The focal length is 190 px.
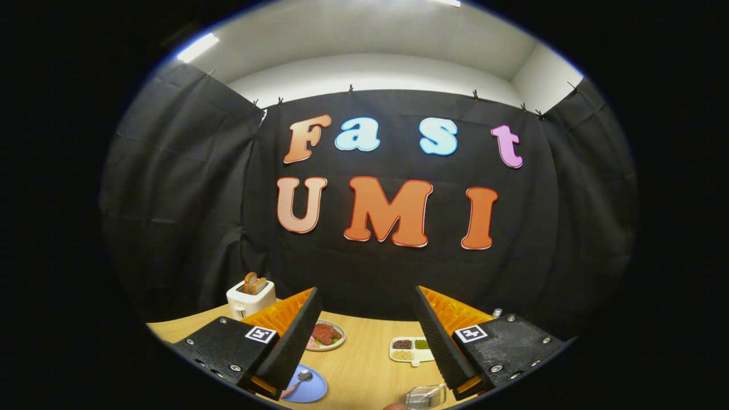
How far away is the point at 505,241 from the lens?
673 mm

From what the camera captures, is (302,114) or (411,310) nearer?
(411,310)

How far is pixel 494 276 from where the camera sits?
26.38 inches

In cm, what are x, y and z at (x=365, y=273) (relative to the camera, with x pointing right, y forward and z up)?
(-1.6, 78.3, -30.6)

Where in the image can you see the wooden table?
(364, 359)

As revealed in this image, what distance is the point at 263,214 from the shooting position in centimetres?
92.4

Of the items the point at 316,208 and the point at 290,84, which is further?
the point at 290,84

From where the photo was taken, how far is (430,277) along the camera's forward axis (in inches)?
28.69

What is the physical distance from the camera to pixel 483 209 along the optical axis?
2.320 ft

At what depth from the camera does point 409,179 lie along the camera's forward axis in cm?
77.7

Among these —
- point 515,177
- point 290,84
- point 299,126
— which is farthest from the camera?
point 290,84

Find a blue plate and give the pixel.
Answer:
(310, 388)

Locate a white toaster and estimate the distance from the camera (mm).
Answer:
(250, 297), 419 mm

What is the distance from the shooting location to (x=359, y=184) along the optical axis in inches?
32.17

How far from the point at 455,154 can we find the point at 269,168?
3.203 feet

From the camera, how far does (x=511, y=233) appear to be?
66.8 centimetres

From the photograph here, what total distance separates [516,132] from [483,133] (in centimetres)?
22.9

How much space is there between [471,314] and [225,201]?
1130 millimetres

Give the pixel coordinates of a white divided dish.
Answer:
[411,348]

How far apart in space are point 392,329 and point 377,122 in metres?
1.048

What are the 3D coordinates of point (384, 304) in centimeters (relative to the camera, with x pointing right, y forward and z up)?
(6.6, 75.3, -47.9)
